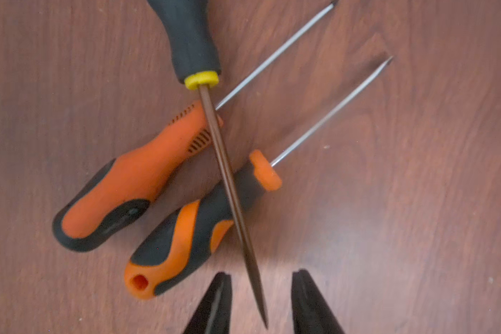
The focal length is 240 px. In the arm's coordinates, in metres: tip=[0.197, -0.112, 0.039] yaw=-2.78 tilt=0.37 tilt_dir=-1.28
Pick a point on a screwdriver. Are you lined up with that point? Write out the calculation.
Screwdriver: at (182, 242)
Where the gripper would land: (262, 240)
Offset right in the picture ≈ -0.033 m
Offset up in the picture ≈ 0.011 m
Picture right, in the arm's axes = (cos(yaw), sin(yaw)) = (cos(-2.78), sin(-2.78)) = (-0.935, -0.354)
Picture up, in the arm's axes = (-sin(yaw), cos(yaw)) = (0.354, -0.935)
Move = offset right · picture right + offset up · picture up = -0.033 · (-0.935, -0.354) + 0.011 · (0.354, -0.935) = (0.035, 0.001) m
New position = tip + move = (0.197, -0.112) + (0.035, 0.001) = (0.232, -0.111) m
Distance to move = √(0.035² + 0.001²) = 0.035 m
Lined up (within 0.02 m)? 0.035 ≥ 0.02, so no
